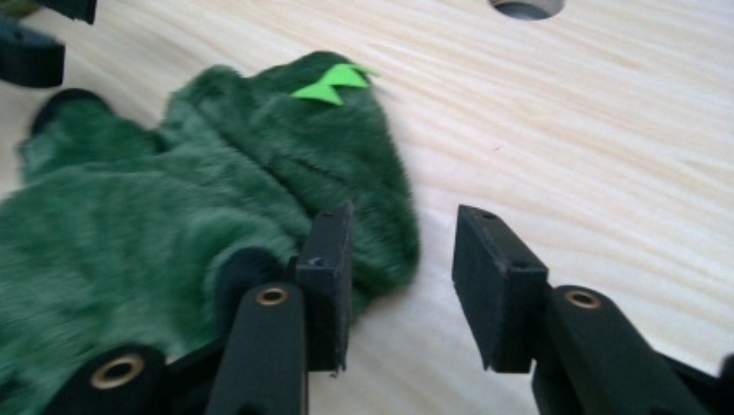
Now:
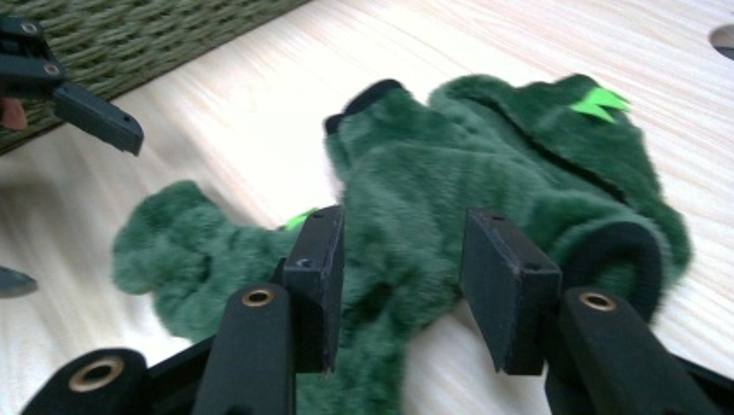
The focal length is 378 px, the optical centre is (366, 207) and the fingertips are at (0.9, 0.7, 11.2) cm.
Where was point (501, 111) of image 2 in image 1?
[230, 107]
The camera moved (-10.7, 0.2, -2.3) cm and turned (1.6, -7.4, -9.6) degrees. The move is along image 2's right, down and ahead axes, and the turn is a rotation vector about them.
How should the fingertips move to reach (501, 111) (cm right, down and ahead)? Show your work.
In image 1: (230, 107)
Lens distortion: small
With the camera's turn undone = (230, 107) rotated by (-1.6, 7.4, 9.6) degrees = (300, 105)
Parallax in x = 300 - 501 = -201 px
Pixels from centre = 300 - 366 = -66 px
Depth = (focal length × move right - pixels from centre × move ahead) / parallax = (378 × (-10.7) - (-66) × (-2.3)) / (-201) = (-4044.6 - 151.8) / (-201) = -4196.4 / (-201) = 20.9 cm
Right of the camera = (x - centre x) × depth / focal length = (501 - 366) × 20.9 / 378 = 7.5 cm
Down from the camera = (y - centre y) × depth / focal length = (111 - 207) × 20.9 / 378 = -5.3 cm
From the fingertips = (right, down, depth) - fingertips = (7.5, -5.3, 20.9) - (0.9, 0.7, 11.2) = (6.6, -6.0, 9.7) cm
Is that point where the fingertips would close? no
